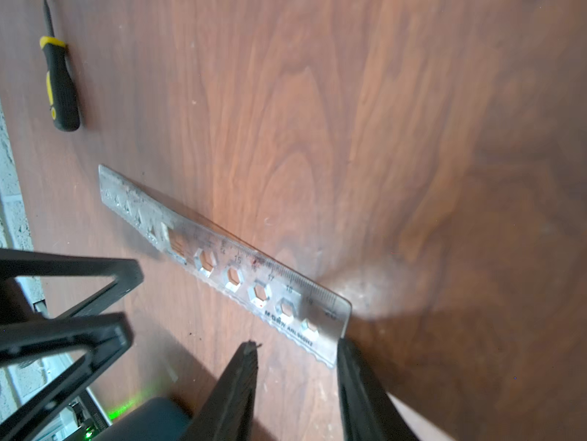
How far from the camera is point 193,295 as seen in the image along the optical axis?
14.9 cm

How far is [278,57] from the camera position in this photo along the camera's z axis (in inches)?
3.42

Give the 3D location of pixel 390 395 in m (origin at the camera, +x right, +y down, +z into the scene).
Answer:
(0.035, 0.058, 0.088)

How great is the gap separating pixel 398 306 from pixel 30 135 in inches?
15.38

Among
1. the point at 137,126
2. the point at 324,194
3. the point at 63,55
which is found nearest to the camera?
the point at 324,194

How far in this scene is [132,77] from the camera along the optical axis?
0.464 feet

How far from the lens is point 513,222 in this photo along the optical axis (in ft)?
0.193

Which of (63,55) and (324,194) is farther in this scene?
(63,55)

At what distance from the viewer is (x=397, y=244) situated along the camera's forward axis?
7.6 cm

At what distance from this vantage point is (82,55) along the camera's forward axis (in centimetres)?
17.0

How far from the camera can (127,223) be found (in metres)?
0.180

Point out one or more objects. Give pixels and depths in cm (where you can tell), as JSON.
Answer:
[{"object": "yellow-black screwdriver", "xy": [60, 88], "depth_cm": 18.2}, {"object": "clear ruler", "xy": [225, 267]}]

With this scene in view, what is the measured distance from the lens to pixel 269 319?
0.115 meters

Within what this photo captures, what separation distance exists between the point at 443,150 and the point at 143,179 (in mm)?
161

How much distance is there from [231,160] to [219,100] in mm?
24

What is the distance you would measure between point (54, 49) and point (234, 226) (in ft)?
0.639

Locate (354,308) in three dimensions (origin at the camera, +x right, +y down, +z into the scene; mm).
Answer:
(22, 30, 89)

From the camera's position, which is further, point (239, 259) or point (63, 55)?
point (63, 55)
